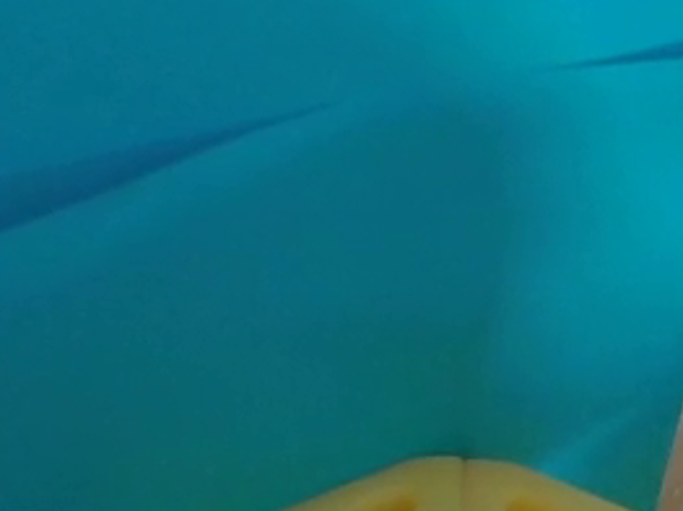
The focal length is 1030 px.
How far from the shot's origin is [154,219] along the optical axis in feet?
0.218

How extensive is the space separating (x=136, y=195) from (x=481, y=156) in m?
0.027

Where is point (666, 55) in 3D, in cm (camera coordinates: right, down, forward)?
(2.8, -1.7, 8.3)

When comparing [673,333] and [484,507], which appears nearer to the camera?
[484,507]

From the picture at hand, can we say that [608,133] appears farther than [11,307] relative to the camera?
Yes

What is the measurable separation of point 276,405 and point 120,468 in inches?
0.47

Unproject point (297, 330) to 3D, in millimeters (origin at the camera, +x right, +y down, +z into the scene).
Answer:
(-3, 5, 77)

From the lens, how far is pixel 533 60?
7.6cm

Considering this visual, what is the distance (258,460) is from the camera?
82 millimetres

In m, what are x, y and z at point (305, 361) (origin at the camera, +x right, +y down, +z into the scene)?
(-0.003, 0.008, 0.079)

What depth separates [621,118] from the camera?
0.084 m

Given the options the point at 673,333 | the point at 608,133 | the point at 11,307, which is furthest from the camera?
the point at 673,333

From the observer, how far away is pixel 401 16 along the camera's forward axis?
0.223 feet

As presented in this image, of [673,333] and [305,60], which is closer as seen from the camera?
[305,60]

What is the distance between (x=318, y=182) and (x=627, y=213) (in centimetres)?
3.4

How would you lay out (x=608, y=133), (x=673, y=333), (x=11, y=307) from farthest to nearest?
(x=673, y=333)
(x=608, y=133)
(x=11, y=307)

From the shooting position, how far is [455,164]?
7.7cm

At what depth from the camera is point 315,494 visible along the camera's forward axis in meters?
0.088

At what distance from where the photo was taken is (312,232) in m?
0.074

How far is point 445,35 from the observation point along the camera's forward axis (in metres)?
0.071
